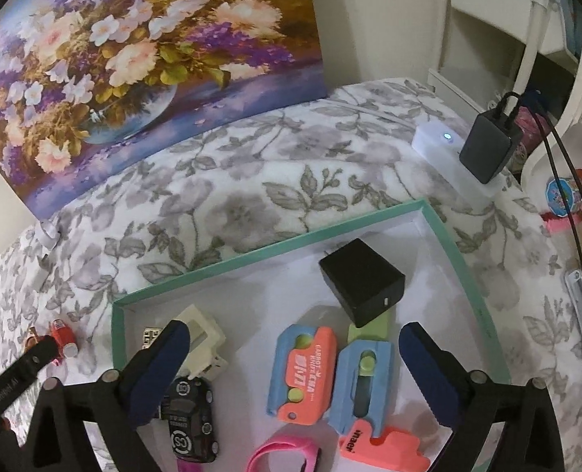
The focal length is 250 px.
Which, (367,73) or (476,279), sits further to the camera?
(367,73)

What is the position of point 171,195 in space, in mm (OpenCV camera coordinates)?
(-141, -49, 271)

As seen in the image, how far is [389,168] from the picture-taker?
24.7 centimetres

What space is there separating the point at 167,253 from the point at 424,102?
1.341 feet

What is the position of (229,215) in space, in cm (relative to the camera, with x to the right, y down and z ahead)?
(-6.0, -2.0, 24.3)

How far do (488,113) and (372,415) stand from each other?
10.23 inches

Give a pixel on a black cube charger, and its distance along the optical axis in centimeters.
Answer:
[363, 284], 15.4 centimeters

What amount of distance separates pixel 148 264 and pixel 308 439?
0.217m

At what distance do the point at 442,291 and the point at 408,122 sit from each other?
8.93 inches

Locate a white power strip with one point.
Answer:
(439, 149)

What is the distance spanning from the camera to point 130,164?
12.74 inches

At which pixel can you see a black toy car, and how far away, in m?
[191,421], 0.129 m

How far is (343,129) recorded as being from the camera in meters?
0.288

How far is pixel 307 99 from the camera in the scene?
0.325 meters

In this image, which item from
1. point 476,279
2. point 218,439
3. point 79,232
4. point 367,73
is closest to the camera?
point 218,439

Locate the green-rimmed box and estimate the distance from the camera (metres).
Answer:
(449,244), 0.172 metres

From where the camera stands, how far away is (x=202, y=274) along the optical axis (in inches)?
7.45

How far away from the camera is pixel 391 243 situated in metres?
0.203

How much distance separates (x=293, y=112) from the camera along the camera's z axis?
32.0 centimetres

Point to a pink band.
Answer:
[284, 470]

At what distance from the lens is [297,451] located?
132 mm
